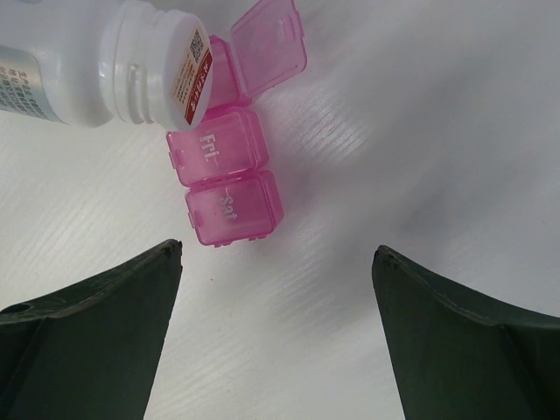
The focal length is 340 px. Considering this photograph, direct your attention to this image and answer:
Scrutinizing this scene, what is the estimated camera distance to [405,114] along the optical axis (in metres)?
0.145

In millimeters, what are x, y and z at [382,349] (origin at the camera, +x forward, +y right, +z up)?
(174, 52, -71)

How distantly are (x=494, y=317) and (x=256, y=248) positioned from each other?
0.397ft

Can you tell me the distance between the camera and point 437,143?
145mm

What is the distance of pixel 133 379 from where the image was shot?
0.339ft

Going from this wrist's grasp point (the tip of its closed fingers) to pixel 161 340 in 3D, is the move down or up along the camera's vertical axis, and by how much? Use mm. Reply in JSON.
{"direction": "down", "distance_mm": 31}

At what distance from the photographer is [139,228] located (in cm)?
19.2

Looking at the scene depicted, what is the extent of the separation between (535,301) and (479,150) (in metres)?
0.073

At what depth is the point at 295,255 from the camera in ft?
0.567

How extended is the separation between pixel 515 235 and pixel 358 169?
0.073 m

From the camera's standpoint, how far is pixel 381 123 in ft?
0.486

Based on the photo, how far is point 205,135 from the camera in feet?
0.477

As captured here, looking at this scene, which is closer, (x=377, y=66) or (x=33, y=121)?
(x=377, y=66)

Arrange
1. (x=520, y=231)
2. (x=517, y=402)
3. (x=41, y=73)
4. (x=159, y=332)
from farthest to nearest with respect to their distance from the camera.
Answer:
(x=520, y=231) → (x=159, y=332) → (x=41, y=73) → (x=517, y=402)

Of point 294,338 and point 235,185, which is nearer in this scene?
point 235,185

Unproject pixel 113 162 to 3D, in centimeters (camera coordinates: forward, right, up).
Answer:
(18.6, -9.2, 2.6)

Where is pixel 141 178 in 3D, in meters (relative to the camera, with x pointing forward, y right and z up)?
(0.184, -0.075, 0.017)

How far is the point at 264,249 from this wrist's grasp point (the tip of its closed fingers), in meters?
0.028

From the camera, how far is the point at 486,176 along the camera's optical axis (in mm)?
143

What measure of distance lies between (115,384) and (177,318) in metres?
0.110

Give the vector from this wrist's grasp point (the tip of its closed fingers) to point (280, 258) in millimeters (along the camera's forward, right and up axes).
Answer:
(26, 2, -7)

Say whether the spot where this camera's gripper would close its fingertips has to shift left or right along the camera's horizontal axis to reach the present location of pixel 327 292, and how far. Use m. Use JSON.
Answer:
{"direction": "right", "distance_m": 0.026}

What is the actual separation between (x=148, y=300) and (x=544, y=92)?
166mm

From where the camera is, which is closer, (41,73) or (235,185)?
(41,73)

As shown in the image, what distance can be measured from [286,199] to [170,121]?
7.1cm

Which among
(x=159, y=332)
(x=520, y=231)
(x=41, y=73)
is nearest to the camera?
(x=41, y=73)

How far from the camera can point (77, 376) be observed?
0.249 ft
